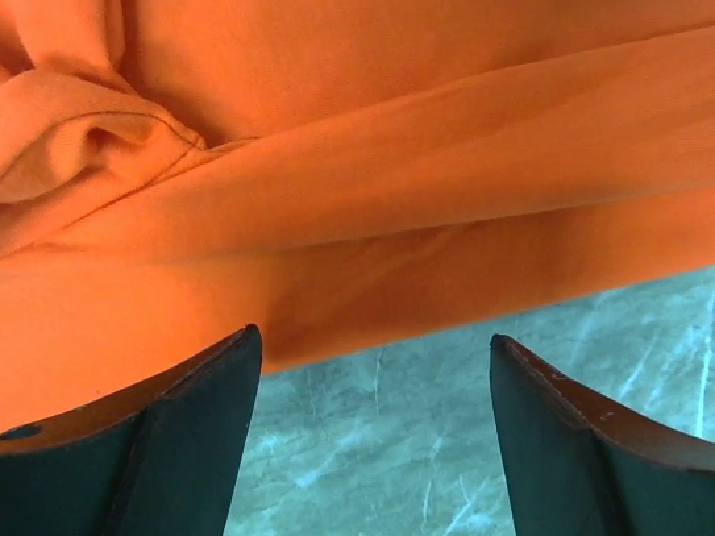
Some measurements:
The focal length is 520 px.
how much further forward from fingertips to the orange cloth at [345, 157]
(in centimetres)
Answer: 3.6 centimetres
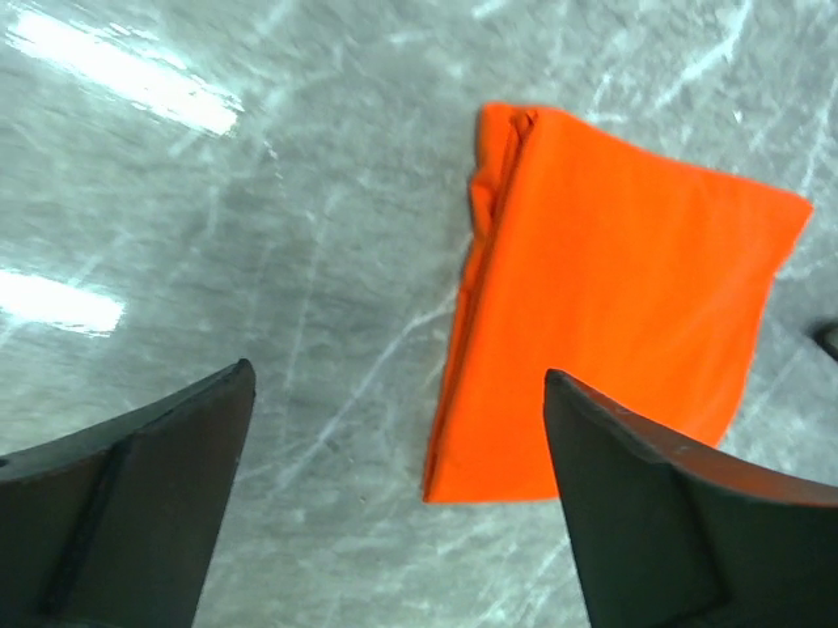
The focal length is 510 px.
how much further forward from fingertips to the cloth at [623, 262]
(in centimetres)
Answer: 12.6 centimetres
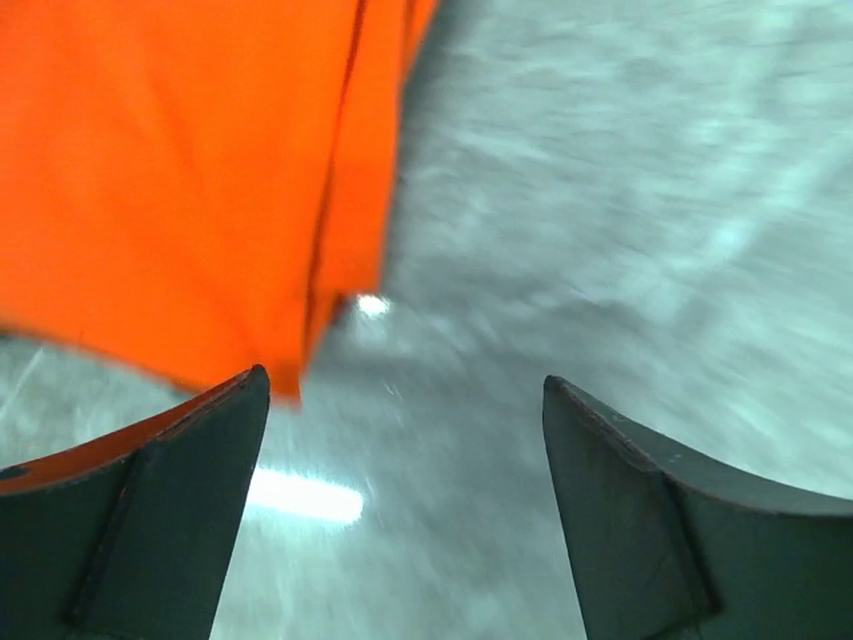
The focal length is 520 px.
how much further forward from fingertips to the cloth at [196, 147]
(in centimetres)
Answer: 6.3 centimetres
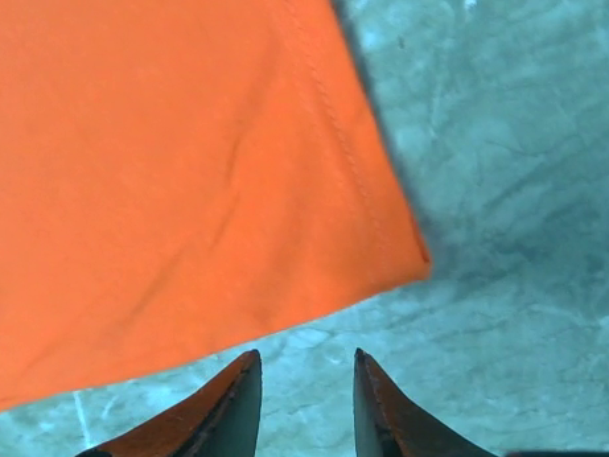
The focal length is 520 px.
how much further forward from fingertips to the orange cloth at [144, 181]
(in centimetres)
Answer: 7.2 centimetres
